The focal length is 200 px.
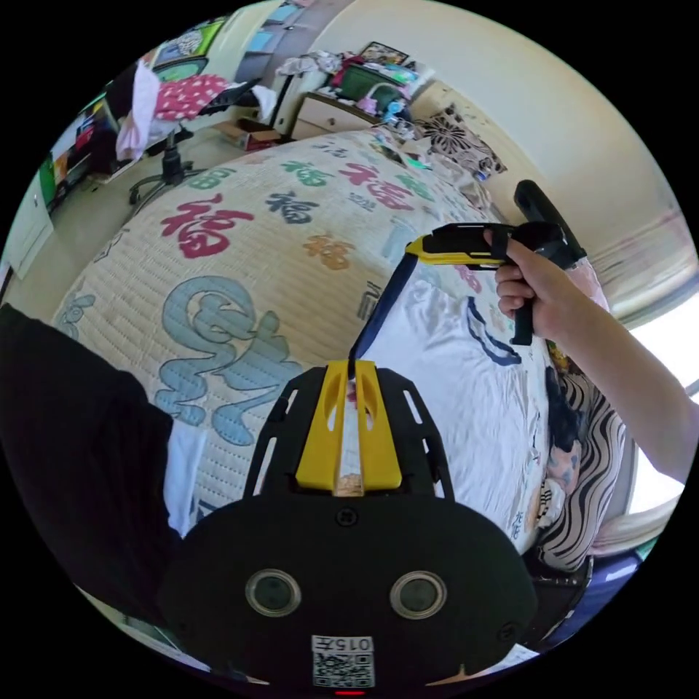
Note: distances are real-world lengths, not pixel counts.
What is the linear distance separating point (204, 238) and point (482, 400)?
457 mm

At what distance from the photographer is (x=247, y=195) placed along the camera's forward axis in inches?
8.36

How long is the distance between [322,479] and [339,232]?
29.1cm

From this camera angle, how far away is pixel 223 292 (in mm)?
168

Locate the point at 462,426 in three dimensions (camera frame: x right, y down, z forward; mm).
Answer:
(160, 100, 262)

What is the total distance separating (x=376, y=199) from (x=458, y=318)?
0.290m

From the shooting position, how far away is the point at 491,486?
272 mm

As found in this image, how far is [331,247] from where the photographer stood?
240 mm

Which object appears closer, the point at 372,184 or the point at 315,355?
the point at 315,355

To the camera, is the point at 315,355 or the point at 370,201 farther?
the point at 370,201

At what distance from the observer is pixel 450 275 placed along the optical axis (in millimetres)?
371

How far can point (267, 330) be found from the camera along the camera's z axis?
0.183m

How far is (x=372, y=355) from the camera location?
0.226 m

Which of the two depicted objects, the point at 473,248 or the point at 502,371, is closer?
the point at 473,248

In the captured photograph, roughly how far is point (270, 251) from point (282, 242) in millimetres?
23

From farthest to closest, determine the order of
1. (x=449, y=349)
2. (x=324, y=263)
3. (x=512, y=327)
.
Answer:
(x=512, y=327), (x=449, y=349), (x=324, y=263)

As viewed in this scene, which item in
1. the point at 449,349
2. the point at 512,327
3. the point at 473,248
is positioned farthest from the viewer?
the point at 512,327

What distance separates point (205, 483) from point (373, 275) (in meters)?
0.292

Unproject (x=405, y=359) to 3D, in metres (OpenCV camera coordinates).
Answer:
(0.066, 0.002, 0.245)

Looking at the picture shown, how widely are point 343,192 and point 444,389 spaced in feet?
1.244

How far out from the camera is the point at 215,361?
154 mm

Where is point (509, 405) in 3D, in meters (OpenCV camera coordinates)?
(0.332, 0.101, 0.349)

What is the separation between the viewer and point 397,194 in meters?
0.403
